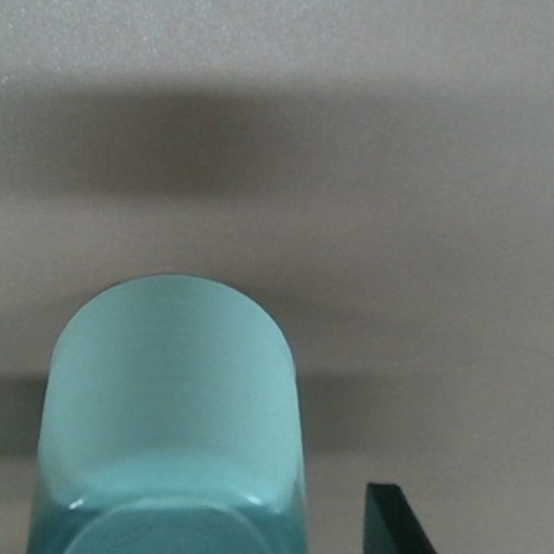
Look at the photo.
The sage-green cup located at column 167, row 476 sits 0.040 m from the gripper's fingertips.
